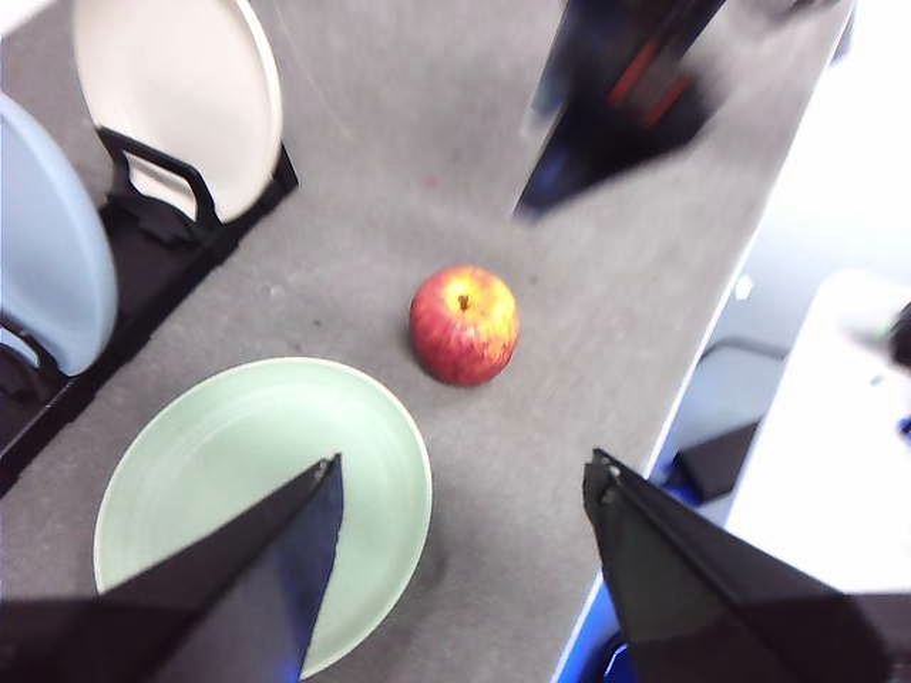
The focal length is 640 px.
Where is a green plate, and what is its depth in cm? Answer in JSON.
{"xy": [254, 426], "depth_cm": 43.7}
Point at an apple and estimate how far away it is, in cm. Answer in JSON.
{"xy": [463, 306], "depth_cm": 40.7}
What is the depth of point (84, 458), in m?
0.439
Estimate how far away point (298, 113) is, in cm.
60.2
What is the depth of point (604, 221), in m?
0.512
